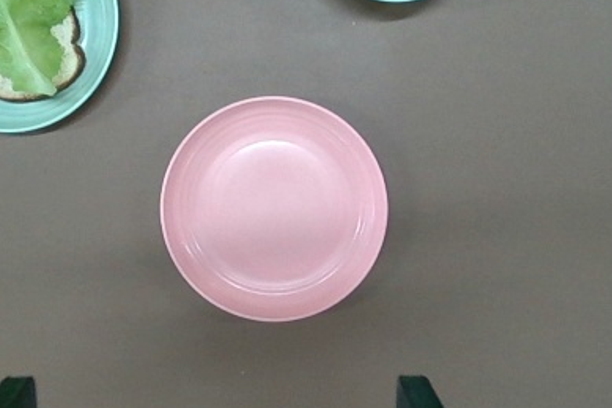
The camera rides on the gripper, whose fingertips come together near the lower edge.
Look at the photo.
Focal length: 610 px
### How far is it from the fingertips to the pink plate at 274,208?
roughly 39.1 cm

